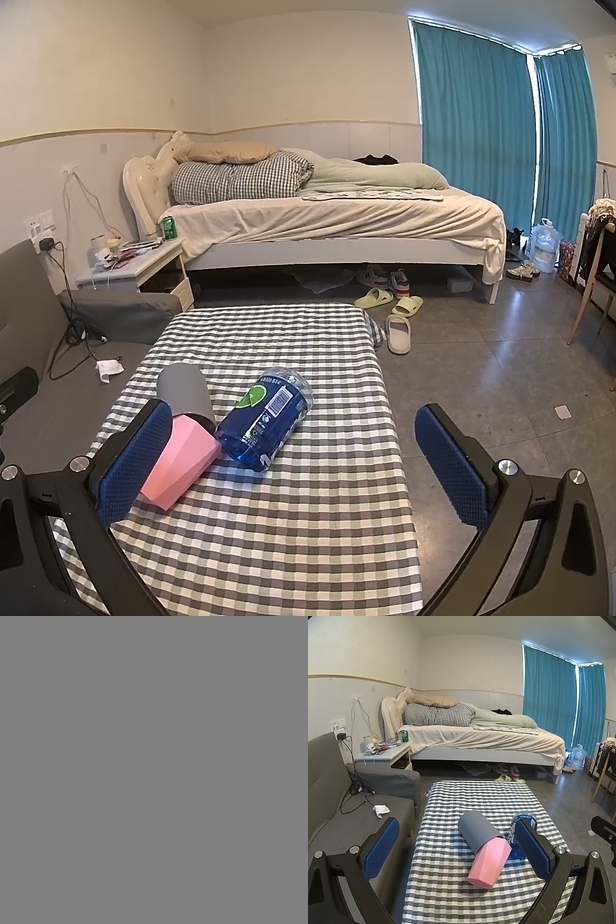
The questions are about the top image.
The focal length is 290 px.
Prompt: which one is more distant the blue plastic bottle near 266,420 or the spot at 308,245
Response: the spot at 308,245

Prompt: So how far away from us is the spot at 92,115 in this picture?
Response: 96.3 cm

Prompt: Determine the distance from the blue plastic bottle near 266,420 to the spot at 308,245.
Response: 129.2 cm

Prompt: Depth reading at the spot at 132,335?
Response: 86.3 cm

Prompt: Does the spot at 238,348 lie beyond 20 cm of the camera? Return a boolean.
Response: true

Prompt: How far back from the lens is the spot at 265,235?
Response: 149.6 cm

